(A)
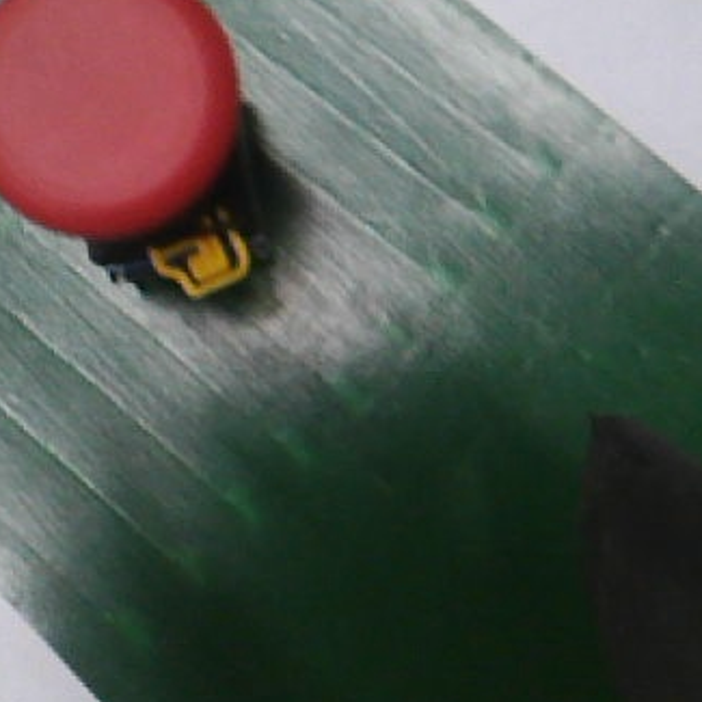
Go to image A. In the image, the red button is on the left.
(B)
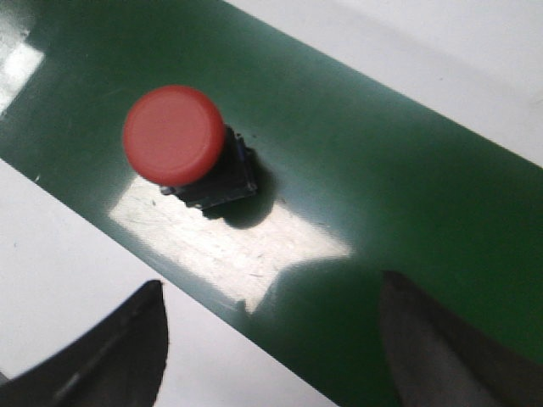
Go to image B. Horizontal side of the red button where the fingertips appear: right
